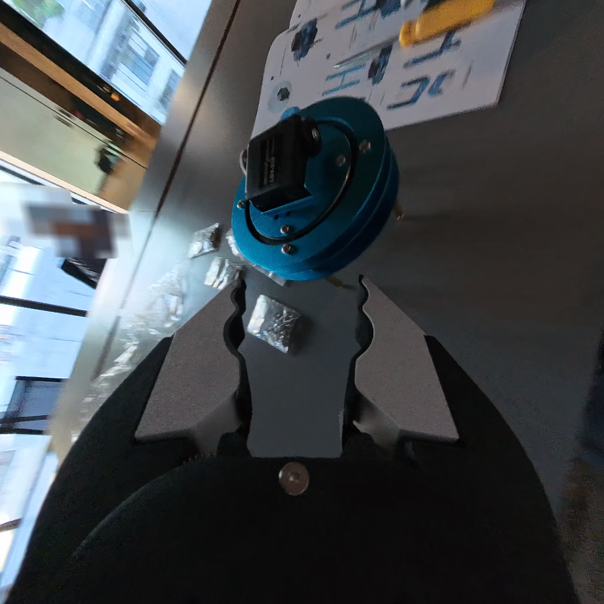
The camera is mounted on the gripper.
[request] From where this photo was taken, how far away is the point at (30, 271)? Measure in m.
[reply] 2.573
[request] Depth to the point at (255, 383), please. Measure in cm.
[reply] 24.3
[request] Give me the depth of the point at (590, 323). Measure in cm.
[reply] 12.6
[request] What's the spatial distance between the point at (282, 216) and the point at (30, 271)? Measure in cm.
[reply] 366.3
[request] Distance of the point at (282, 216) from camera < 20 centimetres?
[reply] Yep.
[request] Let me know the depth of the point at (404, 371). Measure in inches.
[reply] 3.0
